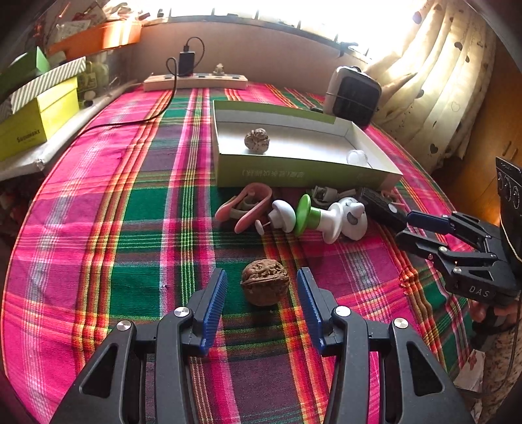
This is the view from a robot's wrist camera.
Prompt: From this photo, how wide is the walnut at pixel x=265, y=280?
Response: 28 mm

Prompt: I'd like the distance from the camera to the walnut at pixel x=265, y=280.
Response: 108 mm

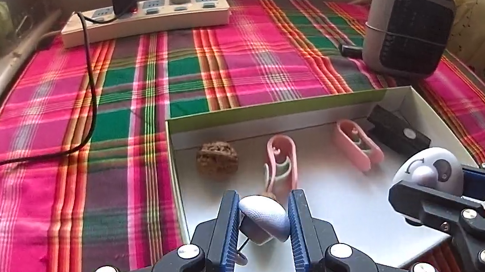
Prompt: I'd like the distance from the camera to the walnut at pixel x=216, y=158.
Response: 185 mm

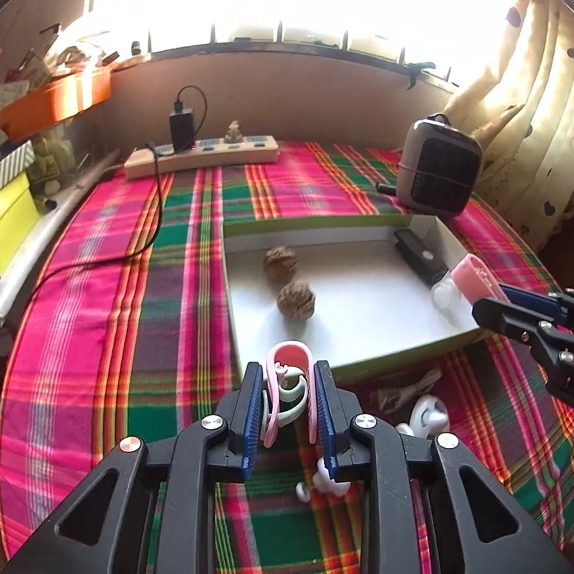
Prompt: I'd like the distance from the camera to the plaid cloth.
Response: 181 mm

